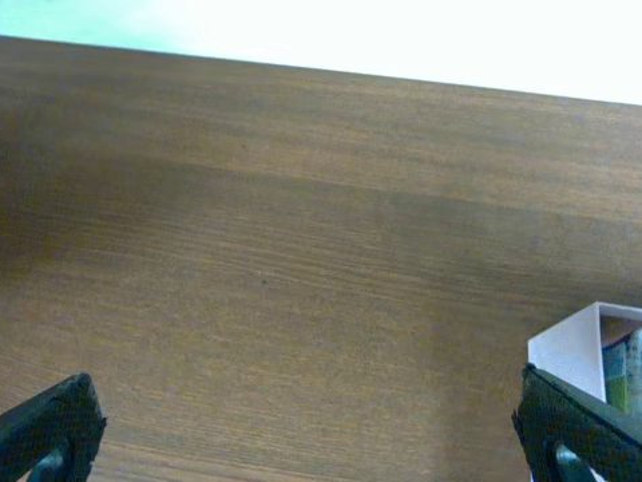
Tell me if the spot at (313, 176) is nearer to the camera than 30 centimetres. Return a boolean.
false
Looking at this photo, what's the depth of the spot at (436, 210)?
39.6 centimetres
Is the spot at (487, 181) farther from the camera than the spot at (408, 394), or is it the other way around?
the spot at (487, 181)
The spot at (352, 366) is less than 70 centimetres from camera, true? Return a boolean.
true
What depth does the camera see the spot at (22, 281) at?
36.6 centimetres
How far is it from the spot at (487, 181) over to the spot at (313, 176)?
16.4 centimetres
